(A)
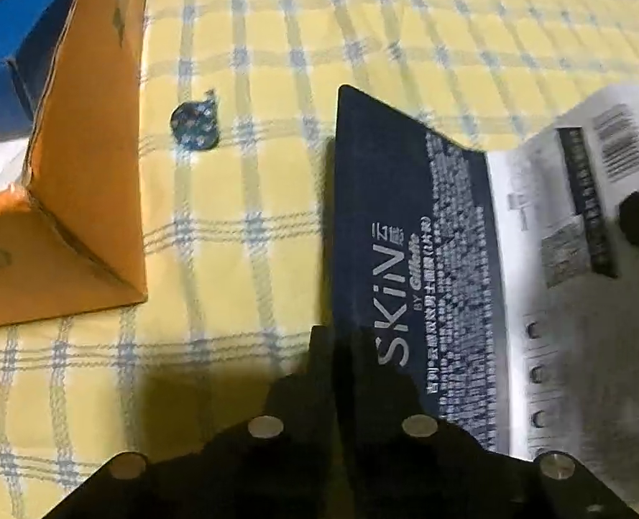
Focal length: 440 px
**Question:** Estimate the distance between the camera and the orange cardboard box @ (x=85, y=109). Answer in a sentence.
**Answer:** From the viewpoint of this photo, the orange cardboard box @ (x=85, y=109) is 11.7 centimetres away.

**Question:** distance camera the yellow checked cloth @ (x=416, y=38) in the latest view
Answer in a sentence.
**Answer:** The photo places the yellow checked cloth @ (x=416, y=38) in the latest view at a depth of 22.1 centimetres.

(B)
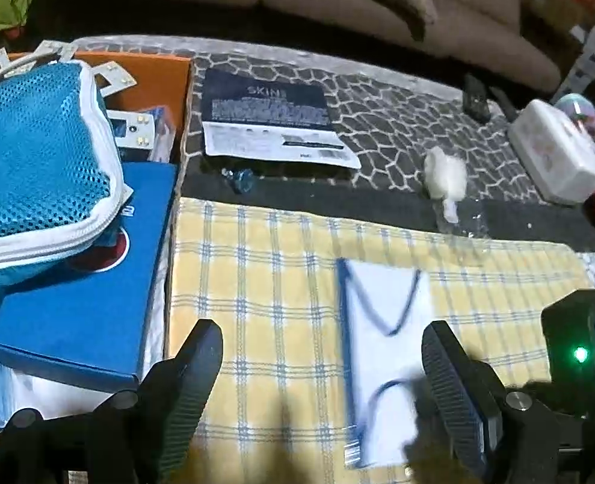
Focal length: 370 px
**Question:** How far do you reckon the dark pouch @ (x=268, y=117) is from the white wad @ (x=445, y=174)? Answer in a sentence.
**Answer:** The straight-line distance between the dark pouch @ (x=268, y=117) and the white wad @ (x=445, y=174) is 21.5 centimetres.

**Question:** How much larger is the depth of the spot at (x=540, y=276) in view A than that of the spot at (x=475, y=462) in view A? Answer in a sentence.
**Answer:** The depth gap between the spot at (x=475, y=462) in view A and the farther spot at (x=540, y=276) in view A is 9.4 centimetres.

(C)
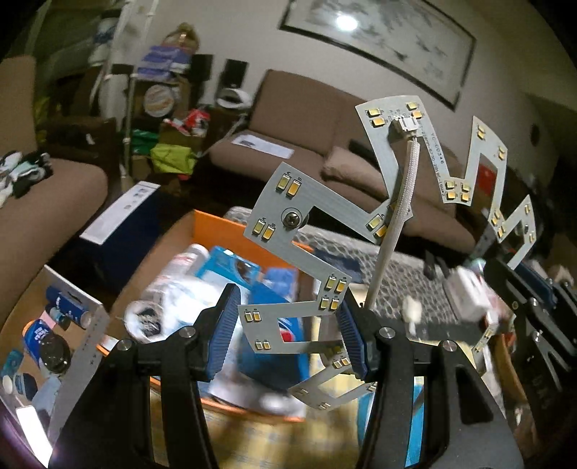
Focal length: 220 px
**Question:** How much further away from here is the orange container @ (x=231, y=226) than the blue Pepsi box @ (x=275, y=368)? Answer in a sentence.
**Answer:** The depth of the orange container @ (x=231, y=226) exceeds that of the blue Pepsi box @ (x=275, y=368) by 18.3 centimetres.

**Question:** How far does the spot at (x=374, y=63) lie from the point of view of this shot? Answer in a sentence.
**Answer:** From the lens, the spot at (x=374, y=63) is about 129.8 centimetres away.

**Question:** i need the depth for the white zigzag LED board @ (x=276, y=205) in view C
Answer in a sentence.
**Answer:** Along the camera's viewing axis, the white zigzag LED board @ (x=276, y=205) in view C is 10.1 centimetres out.

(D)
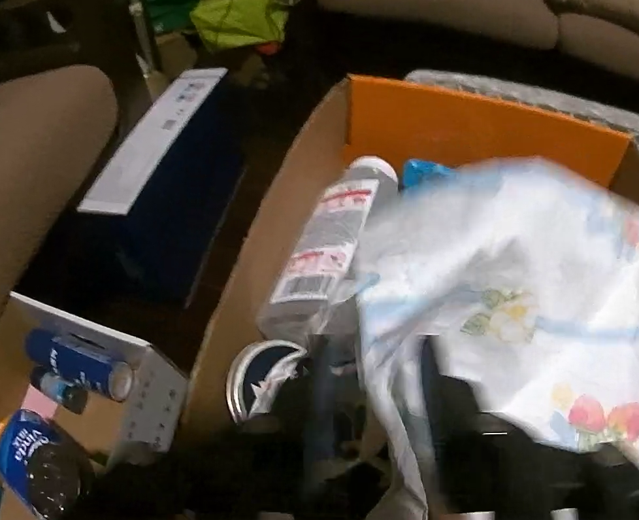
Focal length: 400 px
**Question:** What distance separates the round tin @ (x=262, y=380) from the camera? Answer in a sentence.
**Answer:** From where the picture was taken, the round tin @ (x=262, y=380) is about 18.0 centimetres away.

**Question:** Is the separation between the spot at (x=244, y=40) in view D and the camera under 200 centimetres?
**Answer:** yes

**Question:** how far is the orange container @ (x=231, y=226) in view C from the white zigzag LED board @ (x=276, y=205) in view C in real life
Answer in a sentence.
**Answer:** The white zigzag LED board @ (x=276, y=205) in view C and the orange container @ (x=231, y=226) in view C are 31.3 centimetres apart.

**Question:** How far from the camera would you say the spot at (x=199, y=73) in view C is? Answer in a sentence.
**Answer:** The depth of the spot at (x=199, y=73) in view C is 121.8 centimetres.

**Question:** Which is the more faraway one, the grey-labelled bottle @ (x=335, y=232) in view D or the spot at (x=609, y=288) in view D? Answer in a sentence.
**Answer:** Of the grey-labelled bottle @ (x=335, y=232) in view D and the spot at (x=609, y=288) in view D, the camera is farther from the grey-labelled bottle @ (x=335, y=232) in view D.

